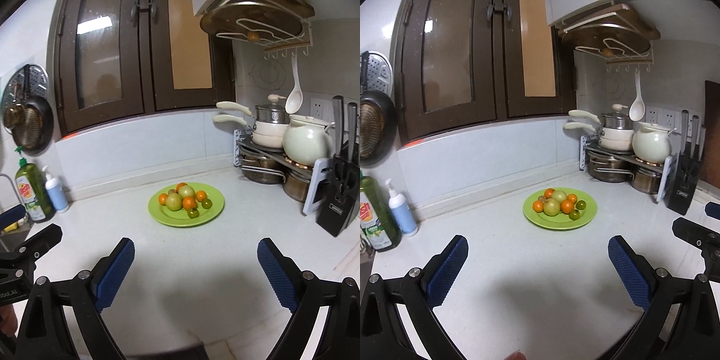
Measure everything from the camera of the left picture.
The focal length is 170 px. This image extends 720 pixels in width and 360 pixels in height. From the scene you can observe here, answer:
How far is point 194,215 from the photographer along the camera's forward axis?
43.0 centimetres

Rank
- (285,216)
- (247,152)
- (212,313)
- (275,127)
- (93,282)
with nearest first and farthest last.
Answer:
(93,282), (212,313), (285,216), (275,127), (247,152)

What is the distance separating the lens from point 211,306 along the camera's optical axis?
0.224 m

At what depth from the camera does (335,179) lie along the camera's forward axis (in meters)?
0.274

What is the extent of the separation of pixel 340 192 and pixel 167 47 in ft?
2.466

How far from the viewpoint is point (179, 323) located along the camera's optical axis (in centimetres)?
20.3

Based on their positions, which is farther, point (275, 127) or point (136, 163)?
point (136, 163)

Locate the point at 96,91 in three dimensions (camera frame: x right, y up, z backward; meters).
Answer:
(-0.340, 0.354, -0.557)

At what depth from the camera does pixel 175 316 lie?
0.707 ft

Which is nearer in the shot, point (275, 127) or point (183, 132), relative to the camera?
point (275, 127)

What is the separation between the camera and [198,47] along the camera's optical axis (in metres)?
0.569

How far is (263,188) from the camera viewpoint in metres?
0.543

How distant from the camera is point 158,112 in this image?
64.1cm

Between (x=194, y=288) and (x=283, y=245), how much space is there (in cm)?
22.3

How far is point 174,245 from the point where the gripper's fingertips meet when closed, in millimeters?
266

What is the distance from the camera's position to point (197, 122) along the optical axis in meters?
0.630

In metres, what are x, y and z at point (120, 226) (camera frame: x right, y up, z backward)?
(-0.172, -0.128, -0.450)

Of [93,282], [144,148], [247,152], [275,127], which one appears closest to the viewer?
[93,282]

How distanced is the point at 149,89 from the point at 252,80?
1.363 feet

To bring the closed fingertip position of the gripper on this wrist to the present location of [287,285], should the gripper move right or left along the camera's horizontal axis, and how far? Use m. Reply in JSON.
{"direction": "right", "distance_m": 0.038}

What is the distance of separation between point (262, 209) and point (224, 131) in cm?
36.7

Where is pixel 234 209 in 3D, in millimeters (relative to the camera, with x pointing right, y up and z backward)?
(155, -82, -463)

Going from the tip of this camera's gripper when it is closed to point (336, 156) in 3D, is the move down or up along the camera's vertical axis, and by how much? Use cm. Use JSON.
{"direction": "up", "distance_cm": 10.3}

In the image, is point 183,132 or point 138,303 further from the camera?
point 183,132

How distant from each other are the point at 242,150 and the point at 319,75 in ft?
1.407

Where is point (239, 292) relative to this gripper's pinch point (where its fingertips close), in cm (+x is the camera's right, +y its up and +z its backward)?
(8.7, -15.4, -11.2)

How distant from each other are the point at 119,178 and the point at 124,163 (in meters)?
0.064
